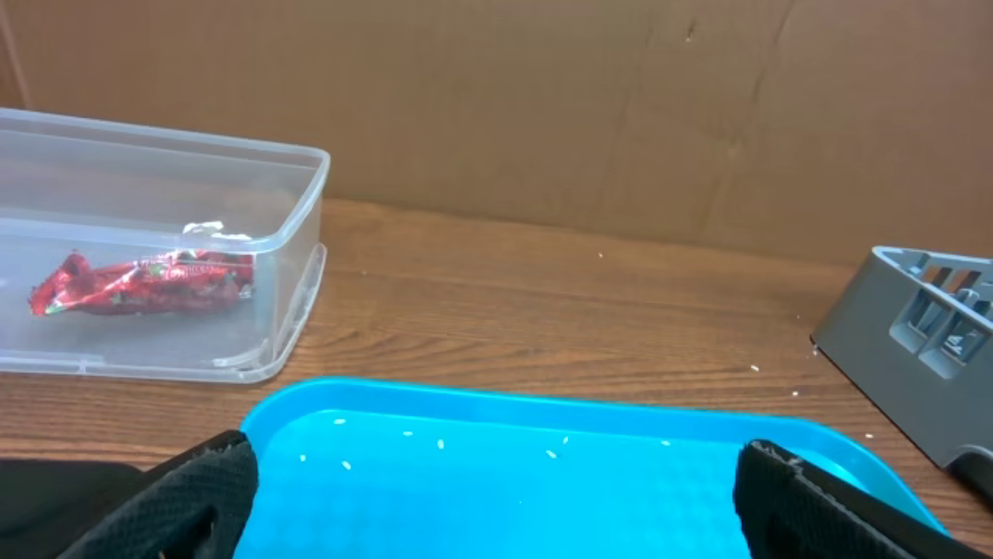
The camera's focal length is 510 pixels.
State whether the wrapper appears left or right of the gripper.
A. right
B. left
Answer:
B
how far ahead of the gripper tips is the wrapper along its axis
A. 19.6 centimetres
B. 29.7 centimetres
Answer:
A
